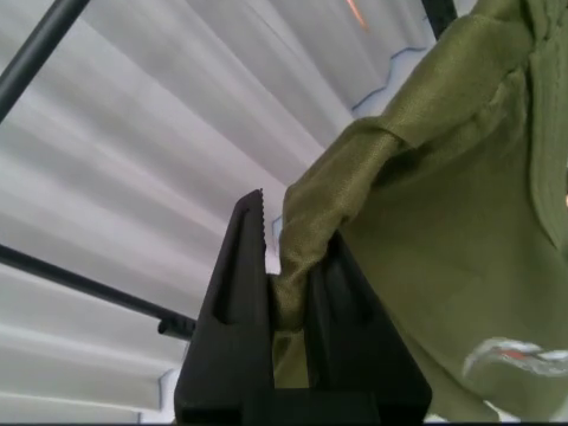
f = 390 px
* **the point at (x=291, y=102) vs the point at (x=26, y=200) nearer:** The point at (x=26, y=200)
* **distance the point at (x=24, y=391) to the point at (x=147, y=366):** 44.0cm
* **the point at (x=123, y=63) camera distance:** 97.1cm
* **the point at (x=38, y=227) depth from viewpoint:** 100.8cm
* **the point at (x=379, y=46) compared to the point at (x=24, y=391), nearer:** The point at (x=24, y=391)
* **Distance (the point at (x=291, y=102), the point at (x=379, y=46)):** 47.4cm
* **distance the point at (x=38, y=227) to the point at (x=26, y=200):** 9.2cm
